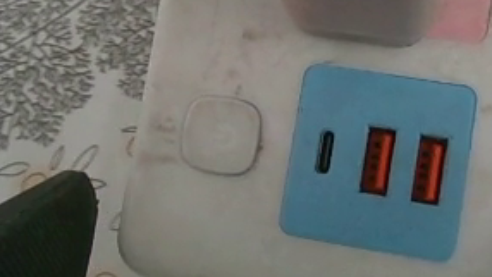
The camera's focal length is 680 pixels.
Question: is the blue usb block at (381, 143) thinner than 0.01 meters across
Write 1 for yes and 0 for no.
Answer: 0

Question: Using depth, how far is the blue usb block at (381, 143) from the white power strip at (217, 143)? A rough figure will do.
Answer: 0.03 meters.

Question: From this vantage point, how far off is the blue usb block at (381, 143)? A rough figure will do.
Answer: 0.12 meters.

